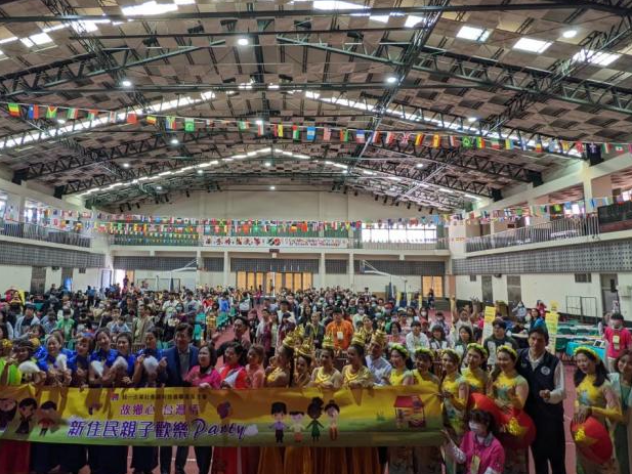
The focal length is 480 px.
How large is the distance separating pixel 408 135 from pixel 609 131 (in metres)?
7.28

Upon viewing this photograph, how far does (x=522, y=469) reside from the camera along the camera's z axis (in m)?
4.28

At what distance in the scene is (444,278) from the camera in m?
32.6

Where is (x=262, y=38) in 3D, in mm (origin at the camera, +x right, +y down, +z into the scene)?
(-1491, -5464, 12912)

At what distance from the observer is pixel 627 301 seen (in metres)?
17.5

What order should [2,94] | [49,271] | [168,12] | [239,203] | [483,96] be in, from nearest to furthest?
[168,12] < [2,94] < [483,96] < [49,271] < [239,203]

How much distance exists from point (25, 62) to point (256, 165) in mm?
15683

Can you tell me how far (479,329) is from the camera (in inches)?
420

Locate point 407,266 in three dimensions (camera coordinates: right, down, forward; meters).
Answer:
(5.73, 1.85, 32.55)

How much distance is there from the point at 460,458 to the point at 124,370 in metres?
3.01

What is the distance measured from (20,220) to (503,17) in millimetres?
20980

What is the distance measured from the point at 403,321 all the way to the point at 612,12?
709 cm

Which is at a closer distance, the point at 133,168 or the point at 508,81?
the point at 508,81

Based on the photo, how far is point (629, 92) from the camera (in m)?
14.6

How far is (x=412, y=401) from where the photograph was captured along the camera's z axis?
14.3 ft

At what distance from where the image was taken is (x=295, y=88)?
46.2 ft

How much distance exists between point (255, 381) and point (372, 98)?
47.4ft

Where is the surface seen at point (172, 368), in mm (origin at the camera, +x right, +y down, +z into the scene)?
(-1489, 1342, 4912)

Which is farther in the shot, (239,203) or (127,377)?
(239,203)

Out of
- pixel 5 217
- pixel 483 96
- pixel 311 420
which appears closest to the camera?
pixel 311 420

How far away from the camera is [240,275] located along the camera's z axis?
104ft

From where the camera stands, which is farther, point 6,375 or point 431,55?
point 431,55

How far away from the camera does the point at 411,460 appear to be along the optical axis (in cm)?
440
